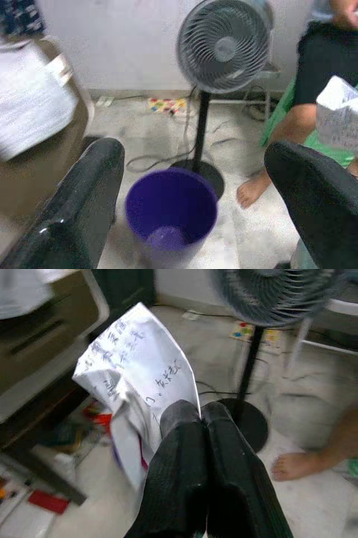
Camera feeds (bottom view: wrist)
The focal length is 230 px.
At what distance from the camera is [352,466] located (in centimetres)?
85.3

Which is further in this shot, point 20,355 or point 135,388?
point 20,355

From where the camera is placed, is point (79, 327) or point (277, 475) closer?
point (79, 327)

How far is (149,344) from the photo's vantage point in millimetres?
124

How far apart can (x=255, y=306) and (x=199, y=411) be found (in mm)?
452

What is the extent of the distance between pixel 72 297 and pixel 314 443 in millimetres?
989

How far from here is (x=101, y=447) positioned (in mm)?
946

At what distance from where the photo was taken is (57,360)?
19.58 inches

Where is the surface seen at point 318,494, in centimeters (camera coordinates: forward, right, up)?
(82.9, 51.9, -33.8)

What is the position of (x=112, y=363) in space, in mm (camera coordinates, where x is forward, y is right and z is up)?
(126, -36, 21)

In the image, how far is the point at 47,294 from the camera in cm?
40.9

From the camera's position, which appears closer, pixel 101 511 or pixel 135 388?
pixel 135 388

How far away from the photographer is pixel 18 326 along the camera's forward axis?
39.5 cm

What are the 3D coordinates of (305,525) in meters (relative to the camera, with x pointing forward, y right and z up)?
(0.771, 0.435, -0.419)

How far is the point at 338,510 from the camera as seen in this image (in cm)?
80.0

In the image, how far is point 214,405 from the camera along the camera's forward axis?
0.100 m

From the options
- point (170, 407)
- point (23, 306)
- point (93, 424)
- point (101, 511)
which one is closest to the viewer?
point (170, 407)

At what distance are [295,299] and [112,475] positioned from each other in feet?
2.651

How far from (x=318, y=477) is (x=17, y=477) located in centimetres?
111.5

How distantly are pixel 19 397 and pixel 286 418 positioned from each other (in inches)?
38.40

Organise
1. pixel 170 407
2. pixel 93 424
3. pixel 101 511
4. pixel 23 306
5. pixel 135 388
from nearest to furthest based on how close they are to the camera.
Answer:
pixel 170 407 → pixel 135 388 → pixel 23 306 → pixel 101 511 → pixel 93 424

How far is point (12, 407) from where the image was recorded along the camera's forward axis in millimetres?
473

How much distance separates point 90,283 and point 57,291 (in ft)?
0.319
